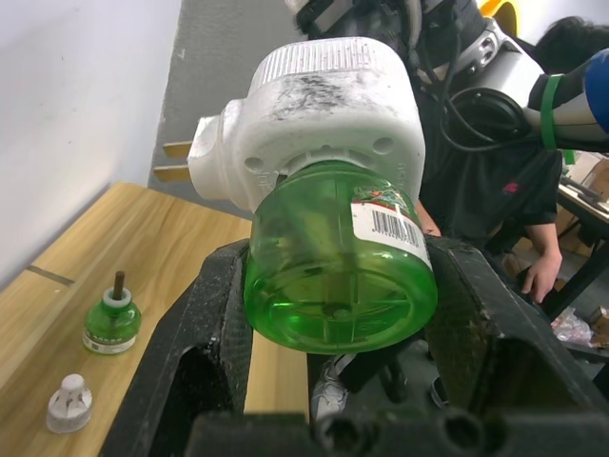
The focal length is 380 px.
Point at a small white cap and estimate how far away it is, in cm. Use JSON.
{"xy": [69, 403], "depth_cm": 24.2}
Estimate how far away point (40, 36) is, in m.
0.285
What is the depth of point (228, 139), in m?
0.110
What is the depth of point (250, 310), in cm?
8.1
